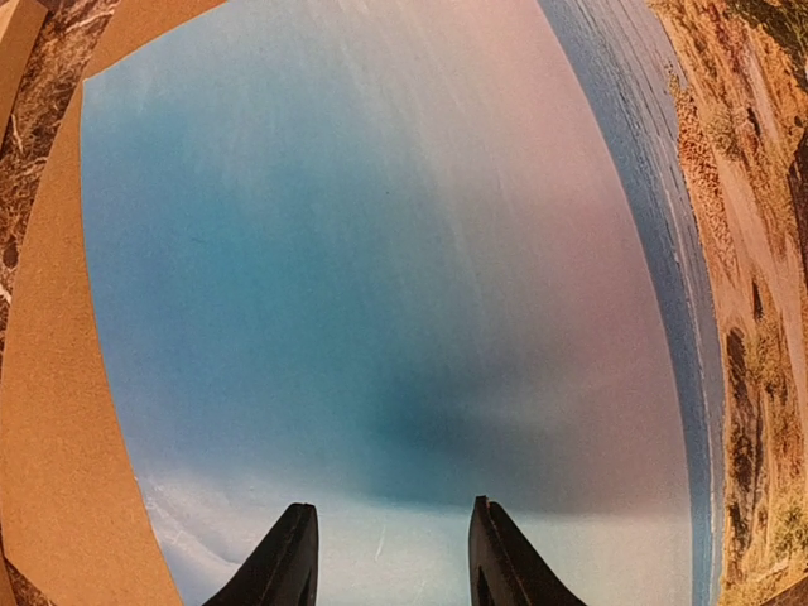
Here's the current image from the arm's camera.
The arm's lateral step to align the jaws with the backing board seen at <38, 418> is 17 cm left.
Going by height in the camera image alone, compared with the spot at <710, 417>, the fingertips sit lower.
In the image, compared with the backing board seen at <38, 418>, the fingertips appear lower.
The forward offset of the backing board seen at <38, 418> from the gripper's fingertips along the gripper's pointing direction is 5 cm.
